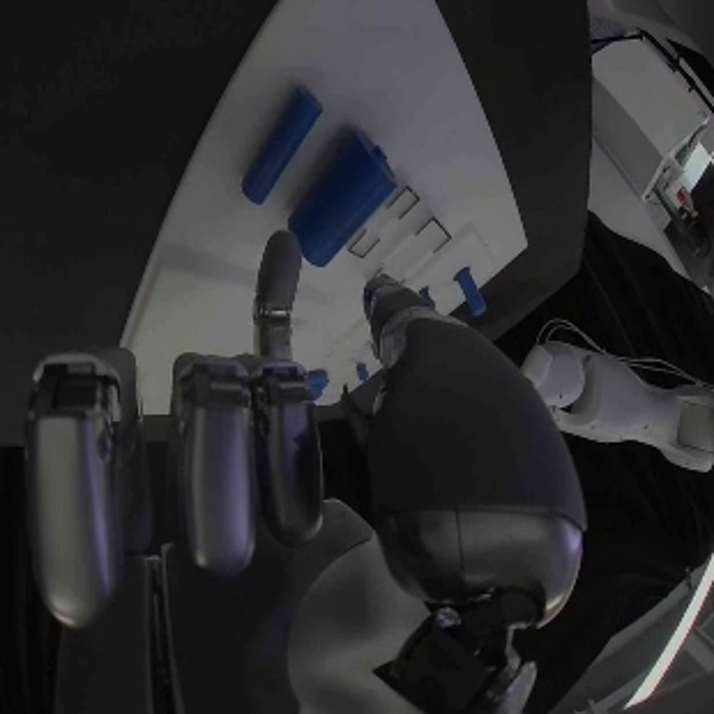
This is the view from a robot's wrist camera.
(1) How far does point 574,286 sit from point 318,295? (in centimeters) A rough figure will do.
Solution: 141 centimetres
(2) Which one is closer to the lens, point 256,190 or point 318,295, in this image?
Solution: point 256,190
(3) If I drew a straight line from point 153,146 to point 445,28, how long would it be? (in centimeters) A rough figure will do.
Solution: 15 centimetres
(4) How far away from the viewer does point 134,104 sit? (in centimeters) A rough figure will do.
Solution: 9 centimetres
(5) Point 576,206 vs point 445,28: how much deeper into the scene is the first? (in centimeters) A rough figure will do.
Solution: 24 centimetres
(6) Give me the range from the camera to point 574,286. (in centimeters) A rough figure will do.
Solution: 121 centimetres
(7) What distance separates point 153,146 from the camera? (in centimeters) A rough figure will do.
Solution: 11 centimetres
